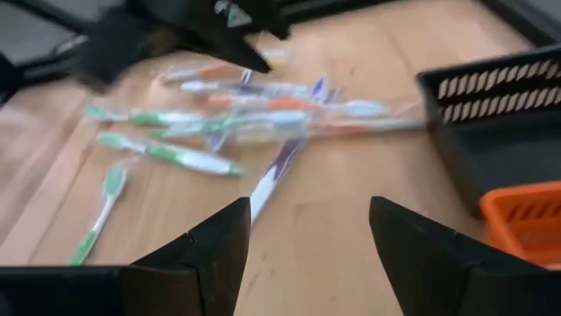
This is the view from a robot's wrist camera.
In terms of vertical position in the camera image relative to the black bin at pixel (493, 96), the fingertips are further down.
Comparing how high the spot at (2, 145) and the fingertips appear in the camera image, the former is higher.
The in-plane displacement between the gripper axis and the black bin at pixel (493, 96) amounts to 153 mm to the right and 25 mm up.
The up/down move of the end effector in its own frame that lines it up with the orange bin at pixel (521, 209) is 17 mm down.
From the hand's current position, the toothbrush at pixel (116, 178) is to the left.
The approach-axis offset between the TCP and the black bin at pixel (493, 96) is 125 mm.
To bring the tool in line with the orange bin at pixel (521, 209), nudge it right.
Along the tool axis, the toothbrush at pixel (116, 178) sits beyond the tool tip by 161 mm.
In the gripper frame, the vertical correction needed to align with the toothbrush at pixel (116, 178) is 61 mm down.
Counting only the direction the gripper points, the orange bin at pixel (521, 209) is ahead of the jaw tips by 27 mm.
